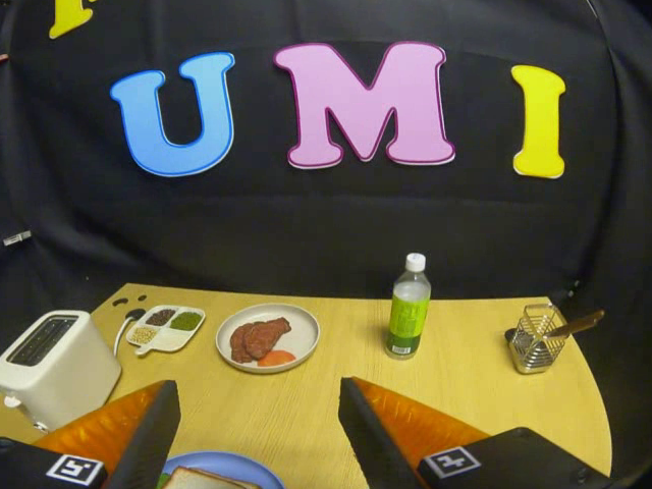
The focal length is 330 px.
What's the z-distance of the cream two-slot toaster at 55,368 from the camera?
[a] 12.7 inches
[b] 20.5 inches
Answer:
[a]
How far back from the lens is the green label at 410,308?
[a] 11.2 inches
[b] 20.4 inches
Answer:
[b]
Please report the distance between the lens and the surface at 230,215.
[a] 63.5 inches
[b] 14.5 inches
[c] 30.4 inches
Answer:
[c]
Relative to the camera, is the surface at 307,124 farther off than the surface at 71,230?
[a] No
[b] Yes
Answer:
[a]
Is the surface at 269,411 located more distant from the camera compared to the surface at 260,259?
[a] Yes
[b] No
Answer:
[b]
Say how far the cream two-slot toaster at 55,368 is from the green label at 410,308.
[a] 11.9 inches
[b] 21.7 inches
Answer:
[b]
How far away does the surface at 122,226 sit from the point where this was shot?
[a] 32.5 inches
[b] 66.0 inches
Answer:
[a]
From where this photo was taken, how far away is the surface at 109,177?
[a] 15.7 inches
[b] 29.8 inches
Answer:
[b]
